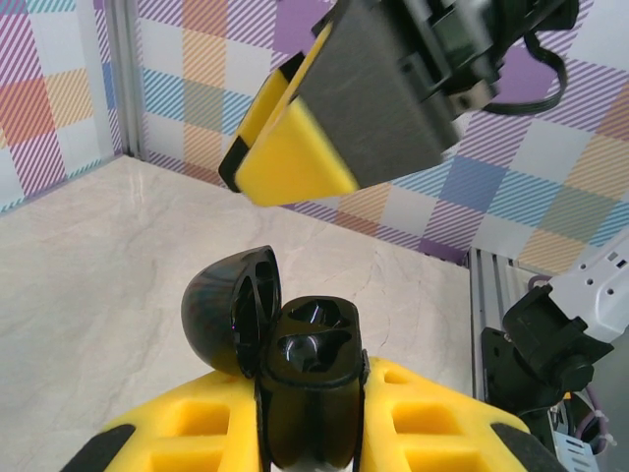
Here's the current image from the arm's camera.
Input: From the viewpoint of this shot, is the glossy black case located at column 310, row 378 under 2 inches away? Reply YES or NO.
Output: NO
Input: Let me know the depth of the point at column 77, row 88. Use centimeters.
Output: around 68.0 centimeters
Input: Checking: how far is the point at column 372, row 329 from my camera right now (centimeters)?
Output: around 52.0 centimeters
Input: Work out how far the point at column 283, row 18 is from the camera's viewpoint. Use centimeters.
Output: around 63.3 centimeters
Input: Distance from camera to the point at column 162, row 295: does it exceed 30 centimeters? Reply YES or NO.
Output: YES
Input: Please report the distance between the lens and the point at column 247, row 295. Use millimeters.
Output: around 82 millimeters
